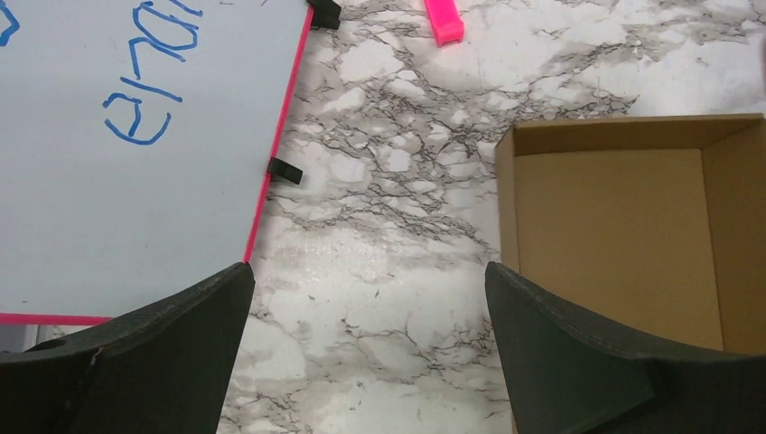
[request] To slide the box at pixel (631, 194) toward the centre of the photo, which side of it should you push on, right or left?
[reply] Right
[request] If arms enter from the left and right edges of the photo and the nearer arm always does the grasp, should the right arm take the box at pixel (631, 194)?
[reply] Yes
